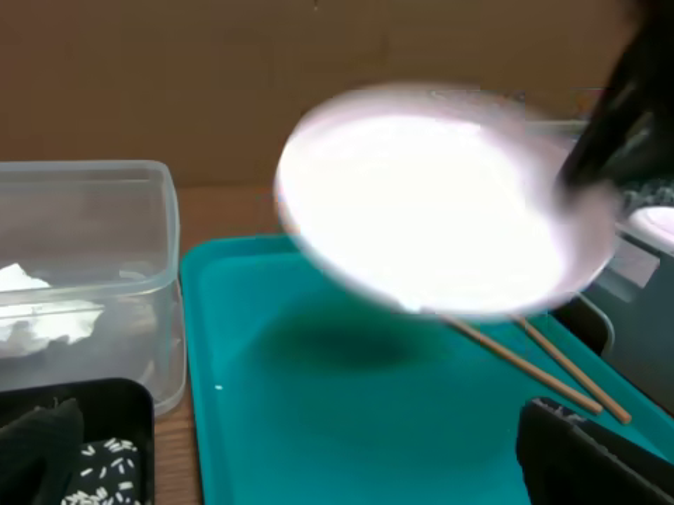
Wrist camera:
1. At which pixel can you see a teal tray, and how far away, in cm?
<385, 420>, 30.4 centimetres
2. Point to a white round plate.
<441, 197>
